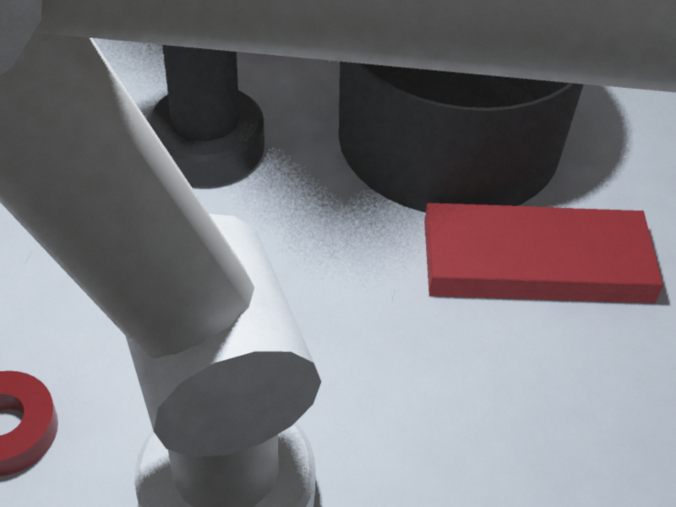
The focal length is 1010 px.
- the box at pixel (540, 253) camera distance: 76.4 centimeters
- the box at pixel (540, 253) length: 17.4 centimeters
